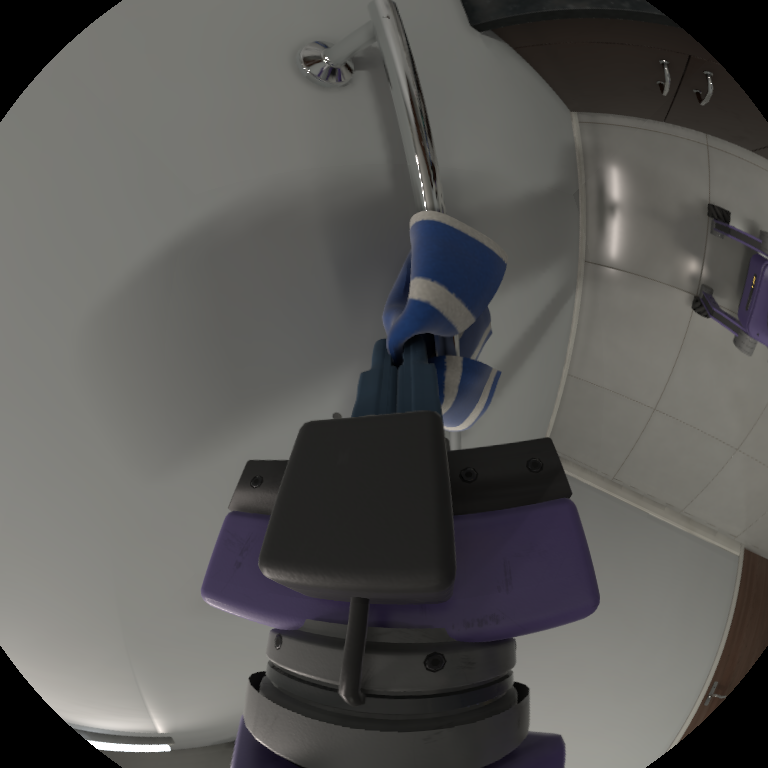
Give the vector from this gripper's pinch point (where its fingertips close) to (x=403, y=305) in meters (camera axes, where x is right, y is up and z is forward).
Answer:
(0.001, 0.030, -0.003)

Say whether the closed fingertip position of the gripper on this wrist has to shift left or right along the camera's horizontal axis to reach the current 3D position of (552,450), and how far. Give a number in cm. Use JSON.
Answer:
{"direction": "right", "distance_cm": 3.5}

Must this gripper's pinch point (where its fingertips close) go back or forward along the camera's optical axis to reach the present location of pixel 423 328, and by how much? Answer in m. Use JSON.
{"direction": "back", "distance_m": 0.029}

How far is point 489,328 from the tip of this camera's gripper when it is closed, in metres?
0.17

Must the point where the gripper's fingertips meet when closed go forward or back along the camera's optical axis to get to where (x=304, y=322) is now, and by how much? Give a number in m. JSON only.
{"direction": "forward", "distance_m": 0.033}

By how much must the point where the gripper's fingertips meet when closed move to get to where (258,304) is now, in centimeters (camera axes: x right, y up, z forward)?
(-9.0, 3.6, 0.4)

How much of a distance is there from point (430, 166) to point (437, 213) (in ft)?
0.10

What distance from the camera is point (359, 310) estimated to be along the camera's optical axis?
0.724ft

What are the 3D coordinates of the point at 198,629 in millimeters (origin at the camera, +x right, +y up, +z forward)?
(-220, -292, 187)

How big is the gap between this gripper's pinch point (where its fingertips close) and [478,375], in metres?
0.06

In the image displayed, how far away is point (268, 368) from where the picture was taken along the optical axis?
0.596 feet

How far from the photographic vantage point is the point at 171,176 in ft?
0.30

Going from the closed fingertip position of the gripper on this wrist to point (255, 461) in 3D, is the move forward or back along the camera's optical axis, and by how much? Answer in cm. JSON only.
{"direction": "back", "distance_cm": 7.5}

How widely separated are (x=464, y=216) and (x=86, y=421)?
385 millimetres

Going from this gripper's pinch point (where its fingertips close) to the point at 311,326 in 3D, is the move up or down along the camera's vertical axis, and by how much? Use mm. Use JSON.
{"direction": "up", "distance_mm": 27}

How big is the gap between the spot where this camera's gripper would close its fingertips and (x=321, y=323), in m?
0.08

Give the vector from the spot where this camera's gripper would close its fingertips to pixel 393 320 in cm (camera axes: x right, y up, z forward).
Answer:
(-0.6, 1.7, -1.7)

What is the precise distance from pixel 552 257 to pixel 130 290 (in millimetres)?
765

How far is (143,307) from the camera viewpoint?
11.0cm

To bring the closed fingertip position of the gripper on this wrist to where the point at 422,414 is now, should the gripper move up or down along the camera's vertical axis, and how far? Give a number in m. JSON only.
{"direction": "down", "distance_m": 0.021}
